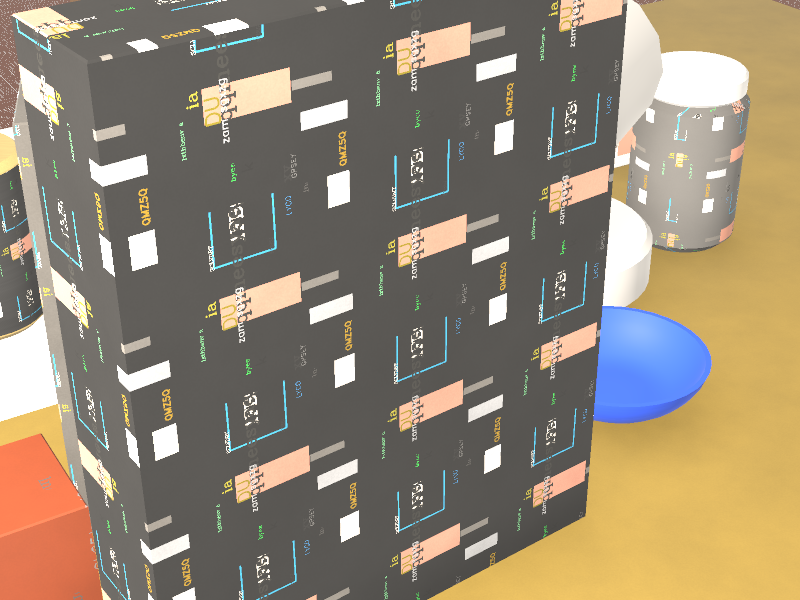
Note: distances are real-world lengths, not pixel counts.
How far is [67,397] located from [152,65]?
24.1 cm

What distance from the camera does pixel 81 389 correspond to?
492 mm

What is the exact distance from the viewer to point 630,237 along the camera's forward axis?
83.0cm

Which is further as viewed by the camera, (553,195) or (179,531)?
(553,195)

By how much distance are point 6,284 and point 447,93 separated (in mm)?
391

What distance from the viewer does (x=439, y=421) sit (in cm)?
55.2

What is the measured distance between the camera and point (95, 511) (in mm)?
527

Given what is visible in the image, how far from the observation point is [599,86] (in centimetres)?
52.8

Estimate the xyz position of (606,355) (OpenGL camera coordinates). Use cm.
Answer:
(12.0, -3.2, -76.4)

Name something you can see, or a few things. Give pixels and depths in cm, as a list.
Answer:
- jar [690, 151]: 84.4 cm

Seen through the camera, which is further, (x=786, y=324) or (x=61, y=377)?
(x=786, y=324)

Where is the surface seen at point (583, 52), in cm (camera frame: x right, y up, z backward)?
(7.2, 9.7, -51.5)

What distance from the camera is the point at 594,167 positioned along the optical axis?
0.547m

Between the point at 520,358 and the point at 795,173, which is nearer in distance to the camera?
the point at 520,358

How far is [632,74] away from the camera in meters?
0.770

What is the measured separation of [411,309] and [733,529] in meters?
0.227

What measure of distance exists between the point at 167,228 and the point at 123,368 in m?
0.052

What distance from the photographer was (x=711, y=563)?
618 mm
